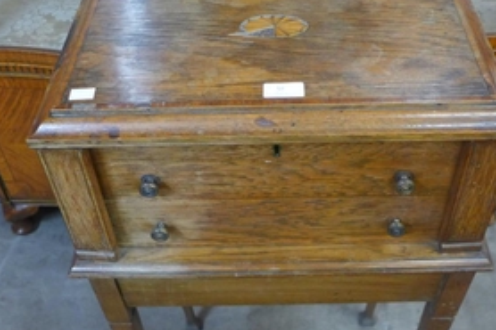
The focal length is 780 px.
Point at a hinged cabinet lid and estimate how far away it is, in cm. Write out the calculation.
Position in the image: (277, 45)
Edges: (66, 45), (484, 41)
Apparent size = √((484 - 66)² + (45 - 41)²) = 418 px
Physical size ≈ 44.7 cm
Distance = focal length · physical size / apparent size = 780 · 44.7 / 418 = 83.4 cm
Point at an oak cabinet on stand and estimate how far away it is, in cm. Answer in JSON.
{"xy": [279, 145], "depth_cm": 77.7}
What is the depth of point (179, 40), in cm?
84.6
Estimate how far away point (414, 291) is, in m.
0.93
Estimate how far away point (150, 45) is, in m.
0.84
